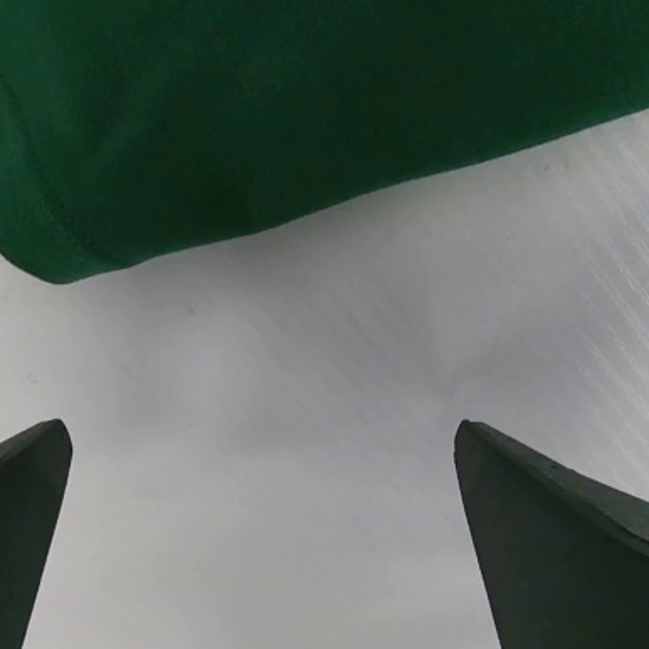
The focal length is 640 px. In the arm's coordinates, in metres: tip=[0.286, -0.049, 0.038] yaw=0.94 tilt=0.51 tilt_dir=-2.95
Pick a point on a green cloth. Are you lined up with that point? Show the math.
Green cloth: pixel (148, 101)
Where the gripper would land: (292, 376)
Offset right in the picture ≈ -0.035 m
Offset up in the picture ≈ 0.066 m
Picture right, in the arm's axes = (cos(yaw), sin(yaw)) = (cos(0.94), sin(0.94)) = (0.590, 0.808)
Picture up, in the arm's axes = (-sin(yaw), cos(yaw)) = (-0.808, 0.590)
Move = offset right · picture right + offset up · picture up = -0.035 · (0.590, 0.808) + 0.066 · (-0.808, 0.590) = (-0.074, 0.011) m
New position = tip + move = (0.286, -0.049) + (-0.074, 0.011) = (0.212, -0.038) m
Distance to move = √((-0.074)² + 0.011²) = 0.075 m
Lined up (within 0.02 m)? 0.075 ≥ 0.02, so no
